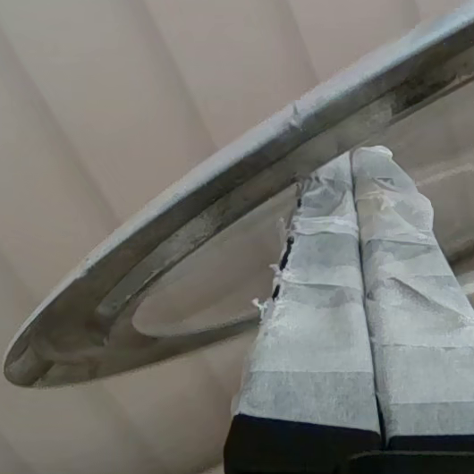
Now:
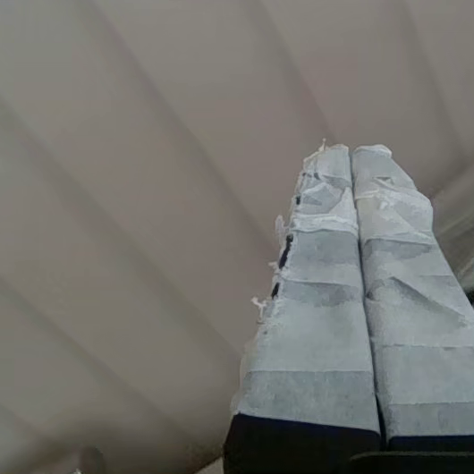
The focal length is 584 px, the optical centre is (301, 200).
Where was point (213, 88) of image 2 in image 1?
[123, 133]
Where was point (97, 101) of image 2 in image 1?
[5, 130]
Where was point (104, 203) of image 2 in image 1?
[1, 233]
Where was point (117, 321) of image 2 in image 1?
[2, 361]
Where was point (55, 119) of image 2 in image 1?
out of view
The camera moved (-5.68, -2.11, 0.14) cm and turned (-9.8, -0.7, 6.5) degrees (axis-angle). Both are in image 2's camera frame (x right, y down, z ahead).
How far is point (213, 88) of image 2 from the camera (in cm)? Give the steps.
Same point in image 1: (123, 133)
Lens distortion: small
Without the rotation = (123, 133) rotated by (9.8, 0.7, -6.5) degrees = (113, 51)
Disparity in x = 113 - 213 = -100 px
Pixels from centre = 113 - 301 = -188 px
Depth = (focal length * move right - pixels from centre * move ahead) / disparity = (584 * (-5.68) - (-188) * 0.14) / (-100) = (-3317.12 - (-26.32)) / (-100) = -3290.8 / (-100) = 32.9 cm
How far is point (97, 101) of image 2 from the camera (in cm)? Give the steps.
Same point in image 1: (5, 130)
Lens distortion: small
Without the rotation = (5, 130) rotated by (9.8, 0.7, -6.5) degrees = (-7, 62)
Disparity in x = -7 - 97 = -104 px
Pixels from centre = -7 - 301 = -308 px
Depth = (focal length * move right - pixels from centre * move ahead) / disparity = (584 * (-5.68) - (-308) * 0.14) / (-104) = (-3317.12 - (-43.12)) / (-104) = -3274 / (-104) = 31.5 cm
